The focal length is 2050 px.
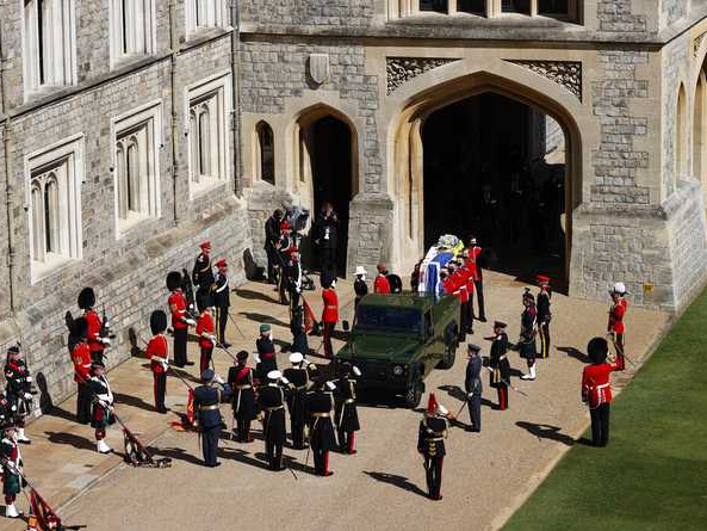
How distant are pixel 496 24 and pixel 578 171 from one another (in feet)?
10.7

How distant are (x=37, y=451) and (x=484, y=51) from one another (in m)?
13.3

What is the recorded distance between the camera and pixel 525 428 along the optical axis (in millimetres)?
32580

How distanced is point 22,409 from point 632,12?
14434 mm

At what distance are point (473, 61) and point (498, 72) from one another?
1.76 ft

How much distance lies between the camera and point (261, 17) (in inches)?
1609

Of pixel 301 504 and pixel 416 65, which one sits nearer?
pixel 301 504

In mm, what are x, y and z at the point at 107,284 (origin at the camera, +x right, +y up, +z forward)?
(-4247, -330, 35350)

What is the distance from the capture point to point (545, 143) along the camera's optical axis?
5300 centimetres

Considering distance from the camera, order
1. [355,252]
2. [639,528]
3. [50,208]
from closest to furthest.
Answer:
[639,528] < [50,208] < [355,252]

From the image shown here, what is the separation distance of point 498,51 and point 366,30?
2.69 metres

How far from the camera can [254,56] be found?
4114cm

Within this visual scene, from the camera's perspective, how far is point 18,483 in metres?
28.1

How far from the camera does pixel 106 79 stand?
35256 mm

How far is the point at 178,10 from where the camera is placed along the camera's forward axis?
125 ft

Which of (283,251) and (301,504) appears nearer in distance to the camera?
(301,504)

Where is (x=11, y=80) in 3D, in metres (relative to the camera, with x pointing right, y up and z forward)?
(-5.39, 2.91, 32.19)

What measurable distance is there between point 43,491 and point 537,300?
11.1 meters

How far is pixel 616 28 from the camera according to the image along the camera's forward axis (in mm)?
38781

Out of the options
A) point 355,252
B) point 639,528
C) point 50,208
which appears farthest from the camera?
point 355,252

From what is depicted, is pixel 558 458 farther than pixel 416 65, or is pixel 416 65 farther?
pixel 416 65

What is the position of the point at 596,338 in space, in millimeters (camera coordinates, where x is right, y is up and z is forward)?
(4016, -1201, 33806)

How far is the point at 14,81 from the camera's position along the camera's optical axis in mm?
32374
